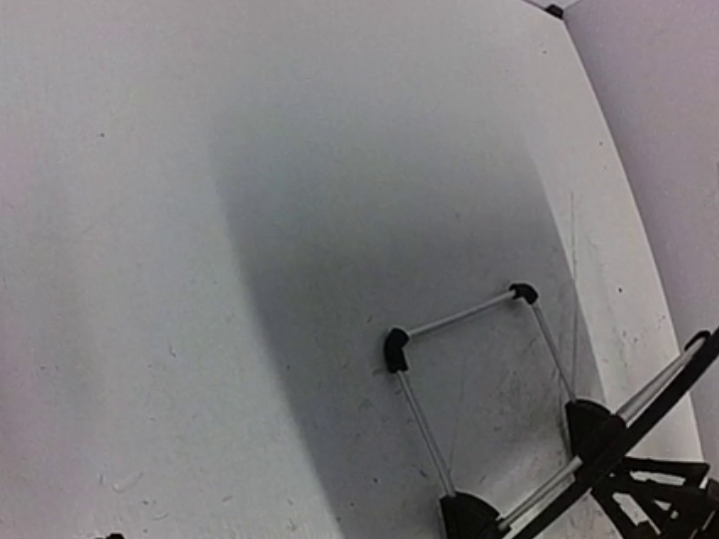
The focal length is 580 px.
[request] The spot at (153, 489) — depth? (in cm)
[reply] 21.8
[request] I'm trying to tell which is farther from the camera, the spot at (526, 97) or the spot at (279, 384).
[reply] spot at (526, 97)
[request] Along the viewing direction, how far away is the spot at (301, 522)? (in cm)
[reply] 25.8
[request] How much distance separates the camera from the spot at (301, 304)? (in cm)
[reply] 29.7
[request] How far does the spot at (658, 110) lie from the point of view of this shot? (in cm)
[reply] 65.1
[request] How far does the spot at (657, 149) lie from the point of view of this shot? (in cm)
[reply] 65.9
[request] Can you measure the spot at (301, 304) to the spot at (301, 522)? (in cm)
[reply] 11.0
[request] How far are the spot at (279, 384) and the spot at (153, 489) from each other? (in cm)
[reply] 8.2
